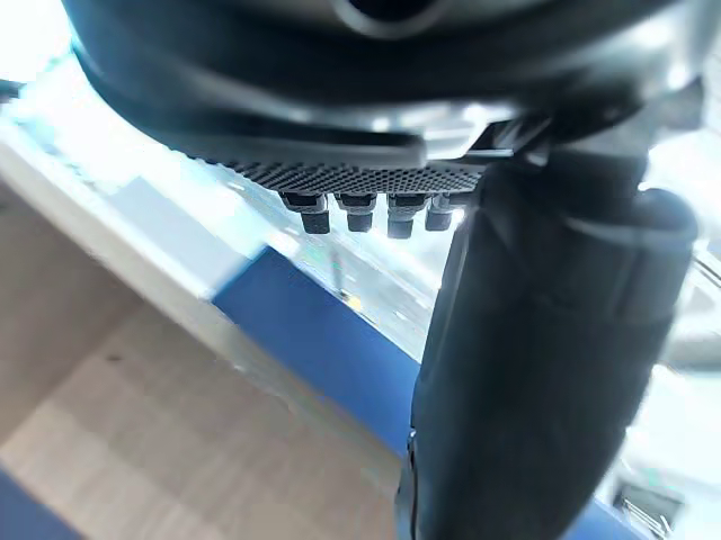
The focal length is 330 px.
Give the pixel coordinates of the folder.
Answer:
[317, 338]

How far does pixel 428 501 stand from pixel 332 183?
71 millimetres

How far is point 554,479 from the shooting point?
0.06 meters

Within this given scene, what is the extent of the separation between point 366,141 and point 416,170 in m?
0.02

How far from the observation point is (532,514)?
5.8 centimetres

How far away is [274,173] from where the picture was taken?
7.3cm

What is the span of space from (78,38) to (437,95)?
0.05 meters

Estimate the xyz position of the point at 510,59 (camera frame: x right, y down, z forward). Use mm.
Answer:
(16, -26, 39)

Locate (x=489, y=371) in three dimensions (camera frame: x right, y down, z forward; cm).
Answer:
(1.8, 1.4, 5.5)

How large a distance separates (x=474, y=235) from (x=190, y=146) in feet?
0.16

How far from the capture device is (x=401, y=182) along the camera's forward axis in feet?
0.25

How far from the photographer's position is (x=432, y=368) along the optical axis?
0.215 ft

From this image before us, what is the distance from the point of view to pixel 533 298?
0.161ft

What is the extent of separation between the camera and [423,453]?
6.6 cm

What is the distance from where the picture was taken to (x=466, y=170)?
6.4 cm
